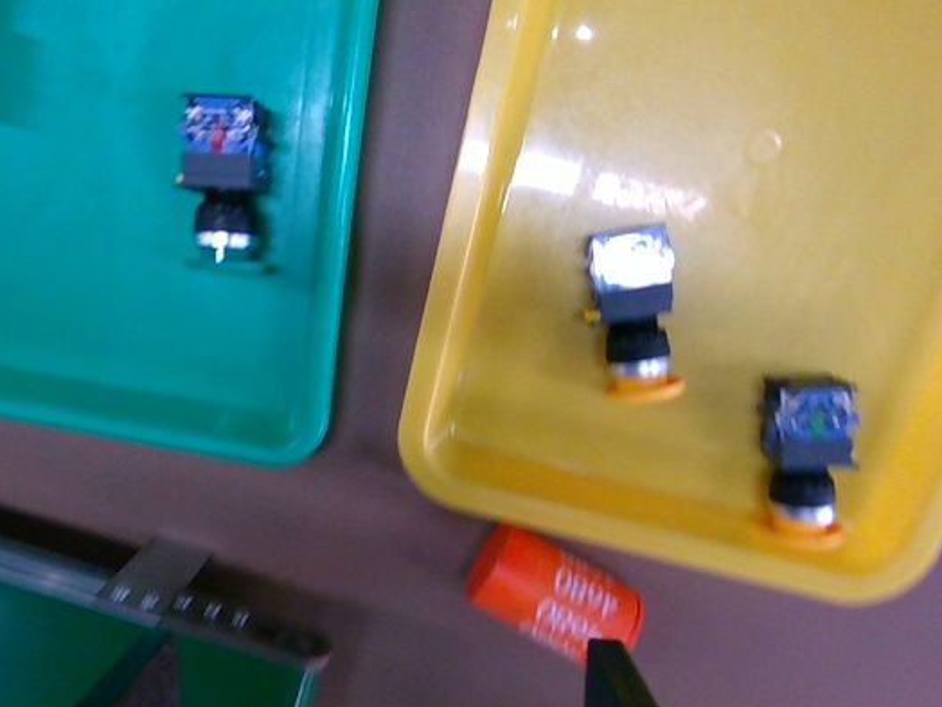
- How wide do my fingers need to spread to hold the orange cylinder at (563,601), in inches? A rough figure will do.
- Around 2 inches across.
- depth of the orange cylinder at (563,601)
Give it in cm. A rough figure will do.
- The camera is 35 centimetres from the orange cylinder at (563,601).
